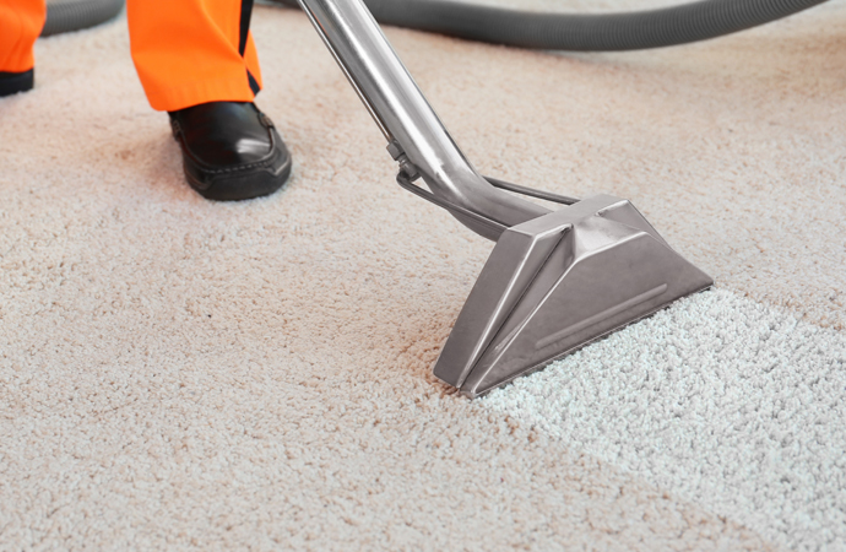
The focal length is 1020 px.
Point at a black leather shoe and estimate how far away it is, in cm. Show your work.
Location: (231, 150)
Edge pixels: (168, 113), (285, 182)
Apparent span = √((285 - 168)² + (182 - 113)²) = 136 px
True span ≈ 15.5 cm
Distance from the camera = focal length × true span / apparent span = 1020 × 15.5 / 136 = 116.2 cm
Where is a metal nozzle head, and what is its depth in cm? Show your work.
Location: (562, 291)
Edge pixels: (434, 367), (660, 237)
Apparent span = √((660 - 434)² + (367 - 237)²) = 261 px
True span ≈ 21.7 cm
Distance from the camera = focal length × true span / apparent span = 1020 × 21.7 / 261 = 84.8 cm
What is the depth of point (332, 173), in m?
1.22
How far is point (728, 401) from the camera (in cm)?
84.4
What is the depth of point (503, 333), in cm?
84.1
